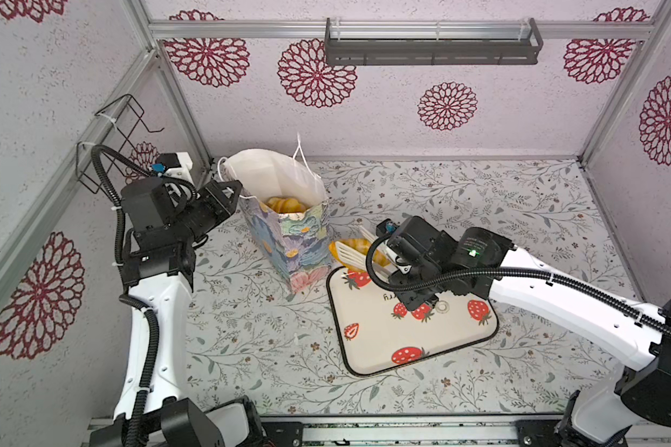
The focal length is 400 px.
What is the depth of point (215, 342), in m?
0.886
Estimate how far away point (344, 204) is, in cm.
113.4
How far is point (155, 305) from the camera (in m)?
0.492
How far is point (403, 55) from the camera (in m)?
0.911
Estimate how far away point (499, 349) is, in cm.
87.5
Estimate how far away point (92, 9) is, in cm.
78.1
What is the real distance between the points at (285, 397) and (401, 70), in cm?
81.9
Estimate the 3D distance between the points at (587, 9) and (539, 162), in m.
0.454
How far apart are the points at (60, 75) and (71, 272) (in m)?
0.354
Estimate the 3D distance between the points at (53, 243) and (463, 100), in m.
0.982
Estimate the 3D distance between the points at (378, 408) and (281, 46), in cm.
85.5
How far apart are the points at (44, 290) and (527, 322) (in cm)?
94.2
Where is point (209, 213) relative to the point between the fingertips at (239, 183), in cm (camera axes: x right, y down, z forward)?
-1.5, 5.3, -9.8
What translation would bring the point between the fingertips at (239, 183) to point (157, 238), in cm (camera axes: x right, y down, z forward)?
-4.9, 8.5, -19.2
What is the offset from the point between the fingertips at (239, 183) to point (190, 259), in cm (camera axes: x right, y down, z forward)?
-0.3, 11.6, -19.1
